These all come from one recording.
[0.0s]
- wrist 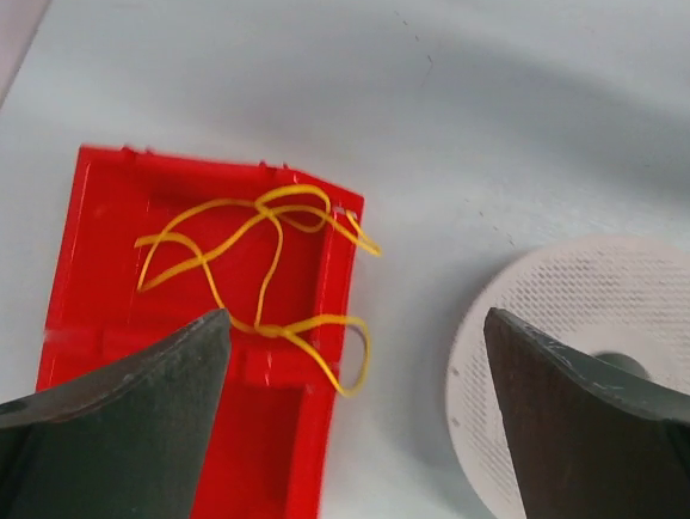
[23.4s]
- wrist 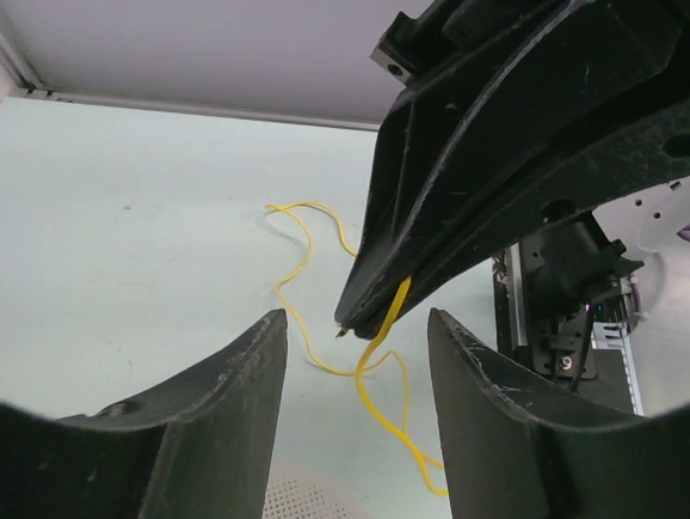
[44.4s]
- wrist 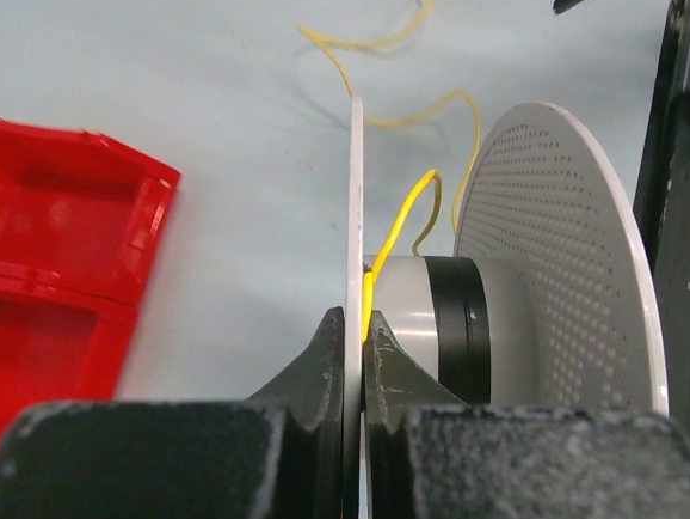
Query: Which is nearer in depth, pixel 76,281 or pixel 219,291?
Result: pixel 76,281
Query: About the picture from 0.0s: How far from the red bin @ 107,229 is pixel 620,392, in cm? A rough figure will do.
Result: roughly 32 centimeters
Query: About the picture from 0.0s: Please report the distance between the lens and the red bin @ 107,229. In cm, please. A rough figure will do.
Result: roughly 32 centimeters
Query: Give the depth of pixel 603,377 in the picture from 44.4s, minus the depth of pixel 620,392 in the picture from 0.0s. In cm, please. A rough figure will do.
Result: 3 centimeters
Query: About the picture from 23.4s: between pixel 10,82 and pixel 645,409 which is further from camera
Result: pixel 10,82
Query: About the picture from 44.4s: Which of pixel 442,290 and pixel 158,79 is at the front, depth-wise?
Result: pixel 442,290
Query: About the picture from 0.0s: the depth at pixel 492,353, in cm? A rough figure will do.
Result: roughly 14 centimeters
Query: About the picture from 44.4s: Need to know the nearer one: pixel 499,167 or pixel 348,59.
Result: pixel 499,167
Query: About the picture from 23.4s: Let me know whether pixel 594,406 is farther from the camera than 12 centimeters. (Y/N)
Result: N
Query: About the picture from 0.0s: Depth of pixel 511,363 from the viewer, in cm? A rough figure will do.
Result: roughly 12 centimeters
